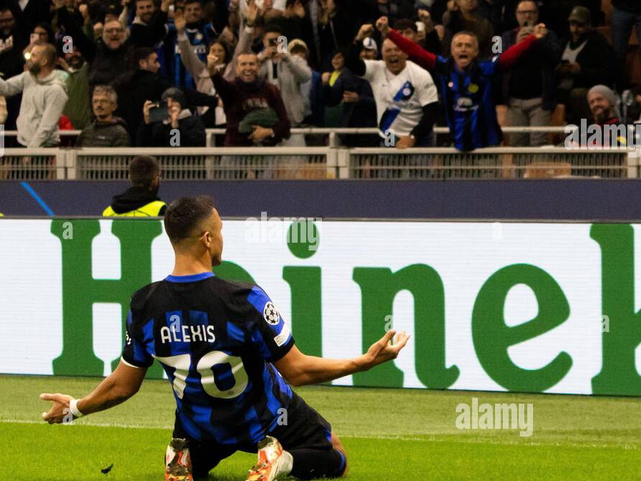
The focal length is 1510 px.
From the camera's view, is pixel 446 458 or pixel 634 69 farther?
pixel 634 69

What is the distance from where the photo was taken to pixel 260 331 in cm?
727

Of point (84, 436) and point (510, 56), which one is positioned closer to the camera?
point (84, 436)

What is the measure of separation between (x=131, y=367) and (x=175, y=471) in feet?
1.90

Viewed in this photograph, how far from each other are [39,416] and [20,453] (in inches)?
73.3

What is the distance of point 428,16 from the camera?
55.0 ft

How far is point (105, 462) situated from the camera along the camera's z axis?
862cm

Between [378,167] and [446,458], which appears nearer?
[446,458]

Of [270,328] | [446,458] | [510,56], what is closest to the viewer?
[270,328]

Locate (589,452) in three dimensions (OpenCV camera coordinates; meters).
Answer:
(1.62, 1.27, 9.09)

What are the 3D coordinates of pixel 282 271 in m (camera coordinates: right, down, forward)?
(-0.30, 0.25, 12.20)

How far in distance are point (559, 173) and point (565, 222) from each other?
11.5ft

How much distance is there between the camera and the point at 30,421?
34.4 ft

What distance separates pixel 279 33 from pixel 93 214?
2848 millimetres

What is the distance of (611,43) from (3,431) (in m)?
9.12

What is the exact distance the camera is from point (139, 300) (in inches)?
294

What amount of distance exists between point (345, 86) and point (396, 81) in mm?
1015

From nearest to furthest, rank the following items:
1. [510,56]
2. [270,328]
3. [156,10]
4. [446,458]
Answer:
1. [270,328]
2. [446,458]
3. [510,56]
4. [156,10]

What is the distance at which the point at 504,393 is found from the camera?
37.1 feet

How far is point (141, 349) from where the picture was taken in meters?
7.46

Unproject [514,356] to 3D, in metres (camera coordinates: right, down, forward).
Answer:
(1.45, 0.87, 11.32)

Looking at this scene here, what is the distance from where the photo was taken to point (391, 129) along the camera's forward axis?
622 inches

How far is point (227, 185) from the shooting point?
1588 centimetres
